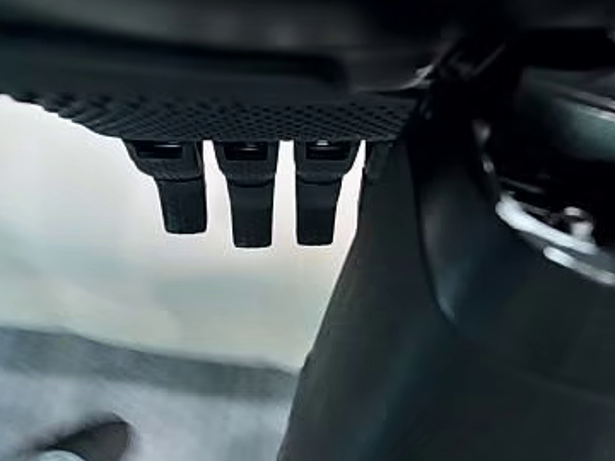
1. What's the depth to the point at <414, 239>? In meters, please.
From the viewpoint of this photo, the point at <414, 239> is 0.072 m away.
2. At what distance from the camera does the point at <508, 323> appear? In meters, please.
From the lens, the point at <508, 323> is about 0.063 m away.
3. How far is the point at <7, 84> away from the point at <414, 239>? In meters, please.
Between the point at <7, 84> and the point at <414, 239>, the distance is 0.059 m.
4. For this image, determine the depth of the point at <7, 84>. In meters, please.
The camera sees the point at <7, 84> at a depth of 0.067 m.
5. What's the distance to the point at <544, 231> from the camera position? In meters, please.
The z-distance from the camera to the point at <544, 231> is 0.061 m.
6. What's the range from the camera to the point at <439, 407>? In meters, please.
The camera sees the point at <439, 407> at a depth of 0.074 m.
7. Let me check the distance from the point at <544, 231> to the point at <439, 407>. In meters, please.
The actual distance between the point at <544, 231> and the point at <439, 407> is close to 0.029 m.
